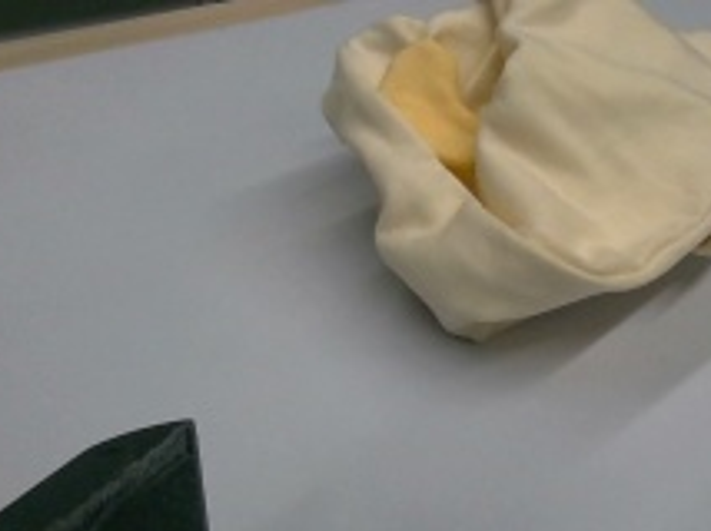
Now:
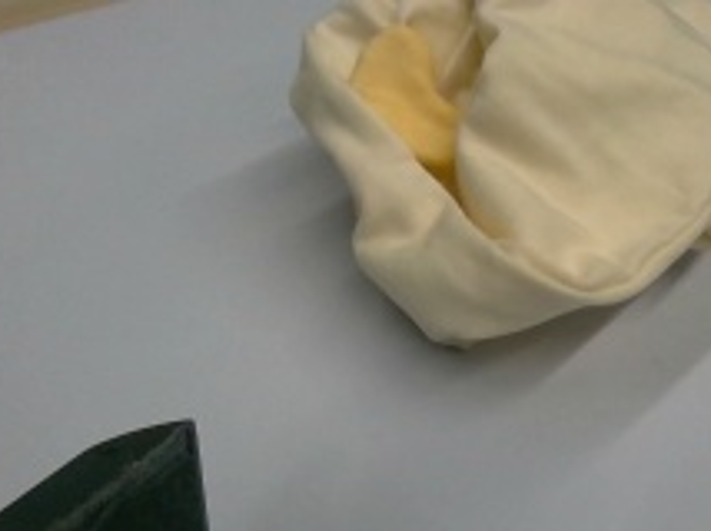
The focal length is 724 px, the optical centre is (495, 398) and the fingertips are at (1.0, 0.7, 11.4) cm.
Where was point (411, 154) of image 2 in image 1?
[433, 154]
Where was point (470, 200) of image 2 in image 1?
[487, 195]
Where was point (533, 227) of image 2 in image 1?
[547, 216]
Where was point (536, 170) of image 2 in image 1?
[551, 170]
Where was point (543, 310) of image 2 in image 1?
[556, 294]
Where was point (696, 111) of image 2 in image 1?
[704, 123]
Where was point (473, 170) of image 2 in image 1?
[491, 167]
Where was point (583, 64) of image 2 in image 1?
[597, 75]
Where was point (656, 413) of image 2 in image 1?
[664, 406]
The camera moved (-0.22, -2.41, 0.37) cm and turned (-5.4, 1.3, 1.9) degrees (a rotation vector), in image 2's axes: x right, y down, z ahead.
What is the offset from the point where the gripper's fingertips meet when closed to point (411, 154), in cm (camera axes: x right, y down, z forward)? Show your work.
In image 1: (433, 154)
Lens distortion: small
With the camera's turn undone = (433, 154) rotated by (5.4, -1.3, -1.9) degrees = (404, 77)
Parallax in y = 77 − 154 = -77 px
Pixels from centre = 77 − 398 = -321 px
Depth = (focal length × move down − pixels from centre × move ahead) / parallax = (724 × (-2.41) − (-321) × 0.37) / (-77) = (-1744.84 − (-118.77)) / (-77) = -1626.07 / (-77) = 21.1 cm
Right of the camera = (x − centre x) × depth / focal length = (411 − 495) × 21.1 / 724 = -2.4 cm
Down from the camera = (y − centre y) × depth / focal length = (154 − 398) × 21.1 / 724 = -7.1 cm
From the fingertips = (right, down, depth) − fingertips = (-2.4, -7.1, 21.1) − (1.0, 0.7, 11.4) = (-3.4, -7.8, 9.7) cm
Is that point where the fingertips would close? no
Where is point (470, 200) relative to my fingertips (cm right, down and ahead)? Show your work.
In image 1: (487, 195)
Lens distortion: small
With the camera's turn undone = (487, 195) rotated by (5.4, -1.3, -1.9) degrees = (462, 120)
Parallax in y = 120 − 200 = -80 px
Pixels from centre = 120 − 398 = -278 px
Depth = (focal length × move down − pixels from centre × move ahead) / parallax = (724 × (-2.41) − (-278) × 0.37) / (-80) = (-1744.84 − (-102.86)) / (-80) = -1641.98 / (-80) = 20.5 cm
Right of the camera = (x − centre x) × depth / focal length = (470 − 495) × 20.5 / 724 = -0.7 cm
Down from the camera = (y − centre y) × depth / focal length = (200 − 398) × 20.5 / 724 = -5.6 cm
From the fingertips = (right, down, depth) − fingertips = (-0.7, -5.6, 20.5) − (1.0, 0.7, 11.4) = (-1.7, -6.3, 9.1) cm
Is that point where the fingertips would close? no
